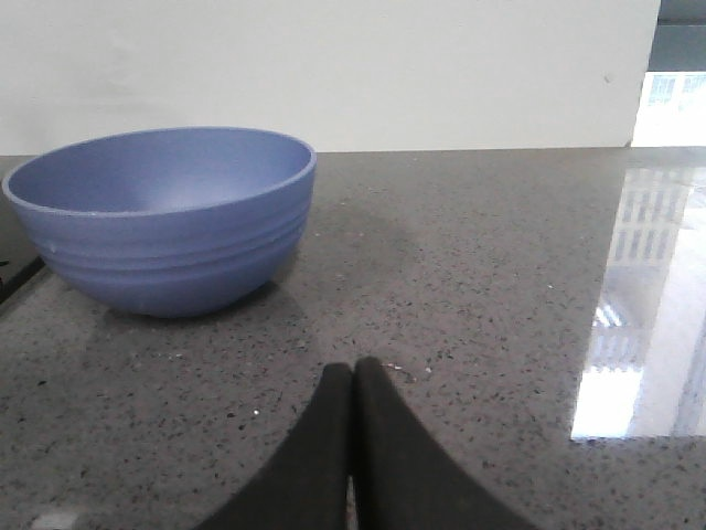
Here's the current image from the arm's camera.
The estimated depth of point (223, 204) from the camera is 21.9 centimeters.
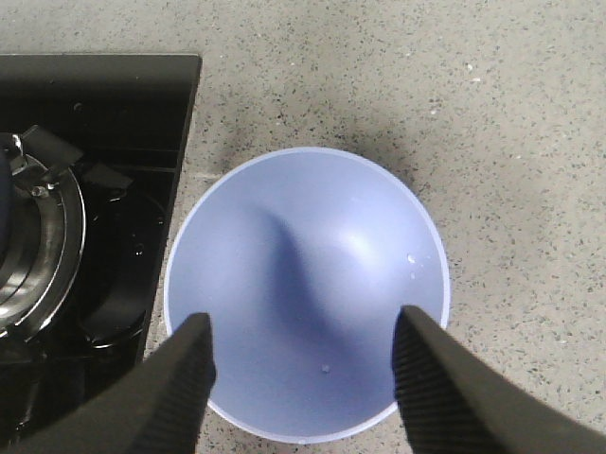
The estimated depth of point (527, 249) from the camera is 28.4 centimeters.
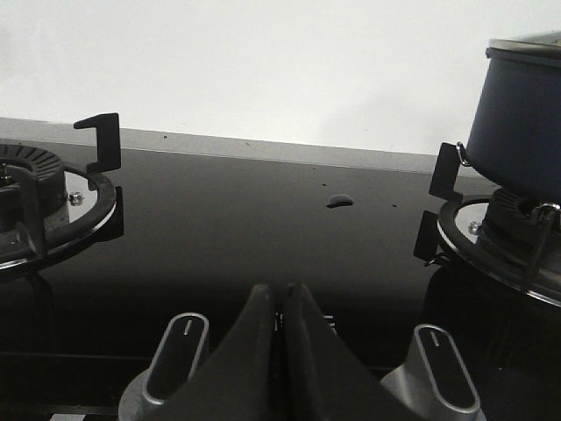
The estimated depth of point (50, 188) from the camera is 29.5 centimeters.
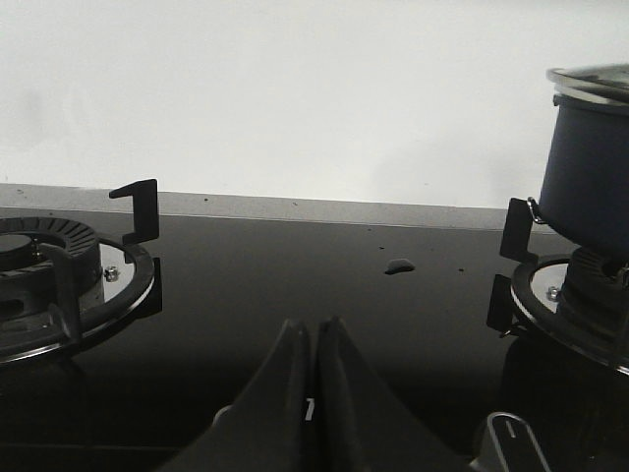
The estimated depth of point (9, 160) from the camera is 54.9 centimeters.
